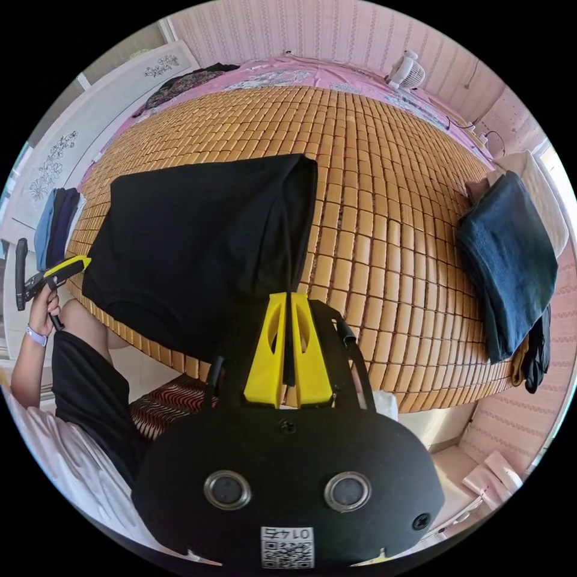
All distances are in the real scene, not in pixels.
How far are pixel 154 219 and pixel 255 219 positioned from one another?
16.9cm

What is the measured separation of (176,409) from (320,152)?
1.740ft

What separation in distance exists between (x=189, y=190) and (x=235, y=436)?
0.28 meters

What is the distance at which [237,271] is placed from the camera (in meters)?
0.17

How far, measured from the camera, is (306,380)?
0.206 ft

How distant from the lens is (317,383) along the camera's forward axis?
61 mm

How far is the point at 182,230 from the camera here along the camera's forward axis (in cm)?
18.7

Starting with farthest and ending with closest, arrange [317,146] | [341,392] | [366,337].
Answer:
[317,146]
[366,337]
[341,392]

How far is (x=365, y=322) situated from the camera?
0.565ft

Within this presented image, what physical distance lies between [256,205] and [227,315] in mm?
131

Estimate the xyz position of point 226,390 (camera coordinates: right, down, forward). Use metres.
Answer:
(-0.025, 0.039, 0.057)

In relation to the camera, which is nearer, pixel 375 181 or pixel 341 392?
pixel 341 392

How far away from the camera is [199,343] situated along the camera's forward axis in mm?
173

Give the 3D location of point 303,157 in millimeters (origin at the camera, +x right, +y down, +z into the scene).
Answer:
(21, -195, 195)

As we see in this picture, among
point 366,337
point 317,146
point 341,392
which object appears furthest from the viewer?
point 317,146

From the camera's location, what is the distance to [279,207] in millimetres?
183

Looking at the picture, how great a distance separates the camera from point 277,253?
0.18 m

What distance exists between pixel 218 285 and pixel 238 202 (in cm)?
10.6

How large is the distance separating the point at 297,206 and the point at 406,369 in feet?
0.78

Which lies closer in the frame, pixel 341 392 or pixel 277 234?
pixel 341 392

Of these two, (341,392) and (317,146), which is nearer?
(341,392)

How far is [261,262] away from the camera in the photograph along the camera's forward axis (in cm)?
17.6

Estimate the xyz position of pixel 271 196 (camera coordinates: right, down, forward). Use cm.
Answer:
(-2.1, -11.5, 18.2)
